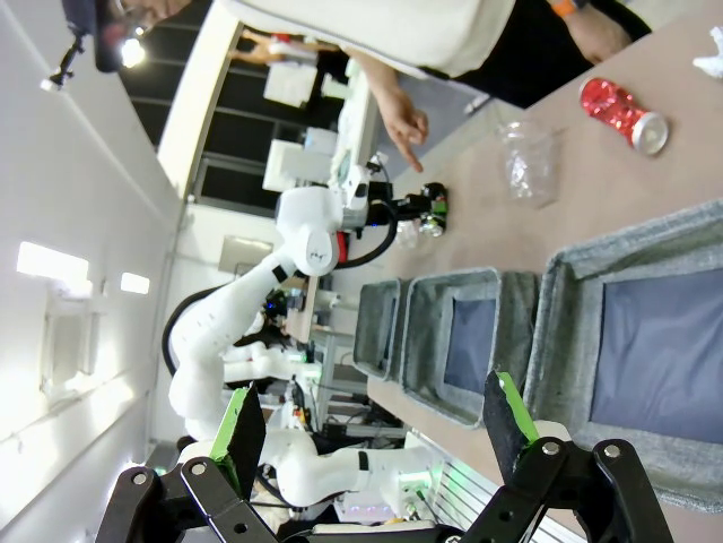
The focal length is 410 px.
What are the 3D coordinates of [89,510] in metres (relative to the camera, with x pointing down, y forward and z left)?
(2.006, 2.651, 2.360)

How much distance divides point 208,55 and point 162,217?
305.3 cm

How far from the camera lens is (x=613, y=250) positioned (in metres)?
0.35

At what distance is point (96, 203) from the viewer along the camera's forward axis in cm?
282.9

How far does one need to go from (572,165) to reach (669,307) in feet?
0.85

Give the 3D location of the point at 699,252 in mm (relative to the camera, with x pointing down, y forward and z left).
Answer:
(-26, 282, -308)

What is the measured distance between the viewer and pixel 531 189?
563mm

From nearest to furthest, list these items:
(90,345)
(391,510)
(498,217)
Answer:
(498,217)
(391,510)
(90,345)

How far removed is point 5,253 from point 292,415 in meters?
2.08

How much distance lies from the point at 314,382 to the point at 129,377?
2.73 metres

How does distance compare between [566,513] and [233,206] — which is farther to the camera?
[233,206]

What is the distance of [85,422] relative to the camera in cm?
272.9

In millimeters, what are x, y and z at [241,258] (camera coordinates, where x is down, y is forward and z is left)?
(-315, 5586, 1647)

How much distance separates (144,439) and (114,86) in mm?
4027

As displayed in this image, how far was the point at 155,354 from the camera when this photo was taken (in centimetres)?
488.2

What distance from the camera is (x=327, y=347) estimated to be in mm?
2501

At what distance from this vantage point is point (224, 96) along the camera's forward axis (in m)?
5.82

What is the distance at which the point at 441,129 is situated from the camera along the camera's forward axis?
3217 mm

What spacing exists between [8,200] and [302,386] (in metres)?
2.10

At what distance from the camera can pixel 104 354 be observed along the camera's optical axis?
3254mm

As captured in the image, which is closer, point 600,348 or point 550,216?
point 600,348

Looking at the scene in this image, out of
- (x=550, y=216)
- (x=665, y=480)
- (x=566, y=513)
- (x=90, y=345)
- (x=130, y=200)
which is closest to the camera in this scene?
(x=665, y=480)

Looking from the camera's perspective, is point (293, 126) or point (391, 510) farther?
point (293, 126)
